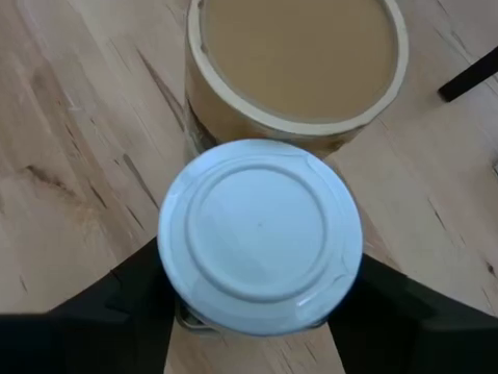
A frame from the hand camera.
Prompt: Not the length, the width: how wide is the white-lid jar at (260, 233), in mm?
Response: 45 millimetres

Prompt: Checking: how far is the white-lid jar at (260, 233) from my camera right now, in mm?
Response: 71 millimetres

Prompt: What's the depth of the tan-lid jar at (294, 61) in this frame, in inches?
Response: 3.4 inches

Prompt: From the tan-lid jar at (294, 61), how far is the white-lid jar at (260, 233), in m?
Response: 0.046 metres

